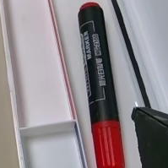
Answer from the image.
Prompt: Distance from the surface at <8, 65> to the surface at <0, 88>?
Response: Around 1.7 centimetres, point to point.

Prompt: What's the distance to the surface at <85, 73> from the camera position?
Response: Around 23.1 centimetres.

Prompt: Give me the range from the camera to the surface at <129, 94>.
Response: 23.0 centimetres or so.

Prompt: Find the depth of the surface at <99, 30>.
Response: Its depth is about 23.9 centimetres.

Prompt: Estimate the distance between the camera and the surface at <8, 65>.
Response: 23.4 centimetres.

Prompt: Tell me how far into the scene the surface at <6, 76> sits, measured from the camera.
Response: Around 23.5 centimetres.

Prompt: What's the distance to the surface at <0, 88> from the camera position?
Response: I'd say 23.0 centimetres.

Prompt: How far does the surface at <18, 1> lie from the point of view of this shot?
Response: The surface at <18, 1> sits about 26.4 centimetres away.

